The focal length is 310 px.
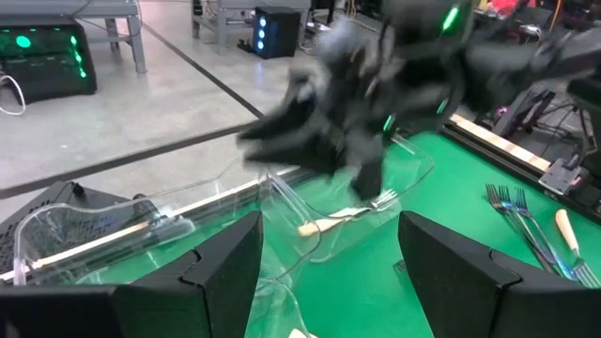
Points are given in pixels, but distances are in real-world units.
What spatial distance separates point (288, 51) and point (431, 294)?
12.009 feet

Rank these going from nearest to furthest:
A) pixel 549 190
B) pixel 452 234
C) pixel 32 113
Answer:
pixel 452 234 → pixel 549 190 → pixel 32 113

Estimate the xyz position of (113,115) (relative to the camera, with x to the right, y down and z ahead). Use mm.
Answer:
(-1273, -374, 2015)

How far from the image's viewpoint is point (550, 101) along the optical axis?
7.811 feet

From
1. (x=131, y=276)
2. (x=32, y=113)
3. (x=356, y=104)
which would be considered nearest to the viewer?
(x=356, y=104)

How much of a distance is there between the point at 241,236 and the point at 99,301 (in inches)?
1.91

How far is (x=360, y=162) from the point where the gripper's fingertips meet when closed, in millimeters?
144

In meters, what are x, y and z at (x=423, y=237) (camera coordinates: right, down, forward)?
(0.035, 0.019, 0.088)

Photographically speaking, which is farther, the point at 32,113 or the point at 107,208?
the point at 32,113

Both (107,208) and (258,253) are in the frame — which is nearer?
(258,253)

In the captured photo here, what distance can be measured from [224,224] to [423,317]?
294 millimetres

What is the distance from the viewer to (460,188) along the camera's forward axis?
627mm

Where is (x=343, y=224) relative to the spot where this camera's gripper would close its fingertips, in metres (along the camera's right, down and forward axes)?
(0.051, 0.063, 0.362)

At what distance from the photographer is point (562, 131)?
2.556m

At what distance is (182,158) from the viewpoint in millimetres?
1804

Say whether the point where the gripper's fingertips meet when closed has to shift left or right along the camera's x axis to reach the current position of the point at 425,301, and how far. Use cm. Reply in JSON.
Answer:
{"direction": "right", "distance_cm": 2.5}

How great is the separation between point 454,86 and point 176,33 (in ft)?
12.644

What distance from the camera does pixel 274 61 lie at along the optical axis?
332.1 cm

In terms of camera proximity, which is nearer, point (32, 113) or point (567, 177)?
point (567, 177)

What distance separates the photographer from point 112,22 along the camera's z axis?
2.401m

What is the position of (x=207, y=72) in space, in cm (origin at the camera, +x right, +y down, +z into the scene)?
(-89.3, -91.7, 280.3)

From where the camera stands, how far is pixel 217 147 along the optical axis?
1.946 m

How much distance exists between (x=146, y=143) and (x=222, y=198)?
1651 millimetres

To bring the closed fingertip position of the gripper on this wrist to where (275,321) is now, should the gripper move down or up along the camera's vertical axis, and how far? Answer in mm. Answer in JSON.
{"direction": "down", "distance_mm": 151}

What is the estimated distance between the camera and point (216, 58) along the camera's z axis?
3.095m

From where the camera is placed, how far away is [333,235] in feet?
1.502

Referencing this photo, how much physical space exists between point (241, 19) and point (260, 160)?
353.4cm
